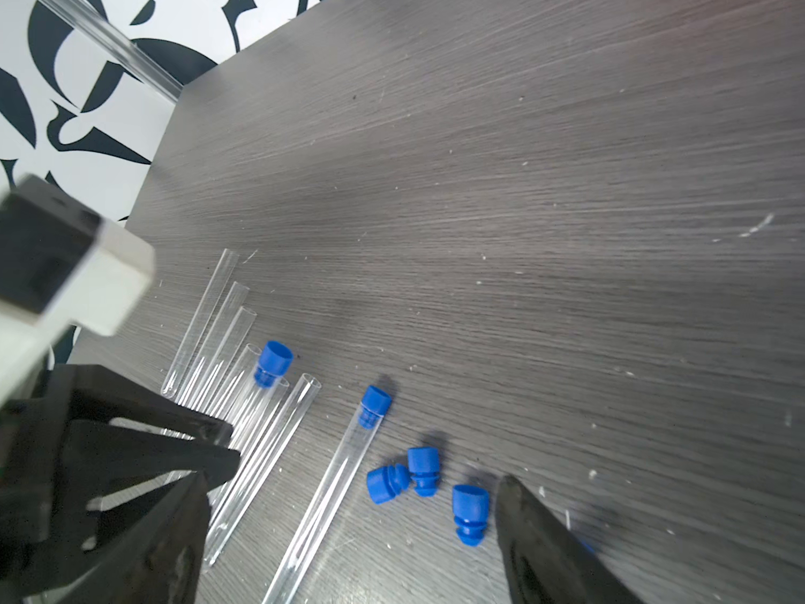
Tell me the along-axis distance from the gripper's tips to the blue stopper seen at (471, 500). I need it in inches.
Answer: 1.6 inches
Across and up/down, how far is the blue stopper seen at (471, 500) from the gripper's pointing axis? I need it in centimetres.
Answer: Right by 4.8 centimetres, then down by 6.3 centimetres
